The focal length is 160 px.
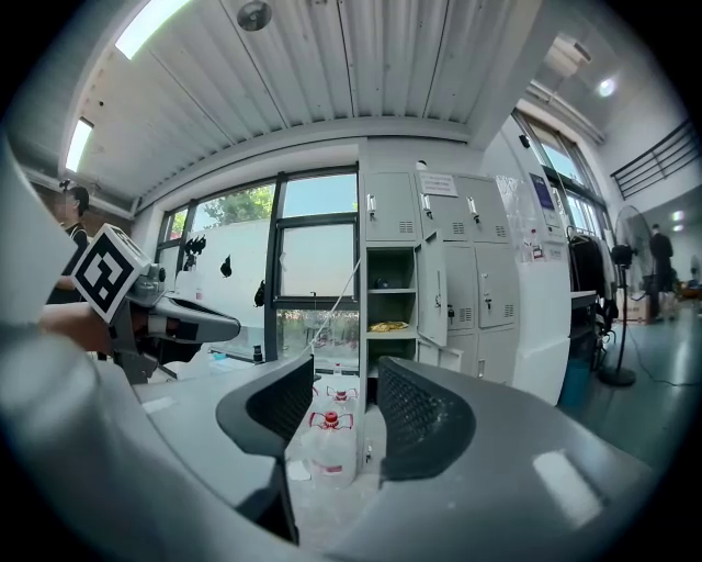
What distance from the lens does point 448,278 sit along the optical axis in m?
0.743

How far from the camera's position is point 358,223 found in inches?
60.47

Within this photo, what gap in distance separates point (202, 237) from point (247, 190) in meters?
0.913

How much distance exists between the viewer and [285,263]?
5.331 ft

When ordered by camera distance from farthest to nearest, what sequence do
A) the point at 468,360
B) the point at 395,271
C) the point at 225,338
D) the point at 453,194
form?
the point at 395,271
the point at 453,194
the point at 468,360
the point at 225,338

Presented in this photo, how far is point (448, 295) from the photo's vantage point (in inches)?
28.93

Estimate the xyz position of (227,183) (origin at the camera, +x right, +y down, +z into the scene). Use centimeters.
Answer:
(-161.9, -123.1, 173.7)

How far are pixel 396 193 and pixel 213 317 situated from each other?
0.918 meters

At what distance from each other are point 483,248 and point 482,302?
0.284 metres

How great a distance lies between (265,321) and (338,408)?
106.5cm

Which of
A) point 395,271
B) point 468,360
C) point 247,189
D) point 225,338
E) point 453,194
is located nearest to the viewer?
point 225,338

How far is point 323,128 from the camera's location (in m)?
1.302

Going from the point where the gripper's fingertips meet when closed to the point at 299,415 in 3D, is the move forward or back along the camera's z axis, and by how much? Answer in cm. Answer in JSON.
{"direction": "back", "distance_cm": 2.0}

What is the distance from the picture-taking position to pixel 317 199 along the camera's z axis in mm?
1692

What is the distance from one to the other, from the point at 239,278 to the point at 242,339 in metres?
0.692

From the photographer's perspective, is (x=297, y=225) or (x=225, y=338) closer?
(x=225, y=338)

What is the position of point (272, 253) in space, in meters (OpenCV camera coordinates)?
(-0.773, -0.236, 1.567)

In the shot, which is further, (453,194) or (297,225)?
(297,225)

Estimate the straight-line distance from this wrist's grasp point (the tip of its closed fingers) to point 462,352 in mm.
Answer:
609

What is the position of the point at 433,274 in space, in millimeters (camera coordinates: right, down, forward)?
(320, -6, 591)

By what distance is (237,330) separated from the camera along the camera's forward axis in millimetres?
181

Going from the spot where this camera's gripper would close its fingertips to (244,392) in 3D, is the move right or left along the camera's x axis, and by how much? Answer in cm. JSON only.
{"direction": "left", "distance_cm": 3.9}

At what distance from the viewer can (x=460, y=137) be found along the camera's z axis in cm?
120.9

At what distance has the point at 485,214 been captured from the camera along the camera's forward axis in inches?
29.60

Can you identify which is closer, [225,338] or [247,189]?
[225,338]

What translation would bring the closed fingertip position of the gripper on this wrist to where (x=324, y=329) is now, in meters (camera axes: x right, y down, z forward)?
(-0.236, 0.455, 1.420)

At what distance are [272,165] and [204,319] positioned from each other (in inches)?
80.82
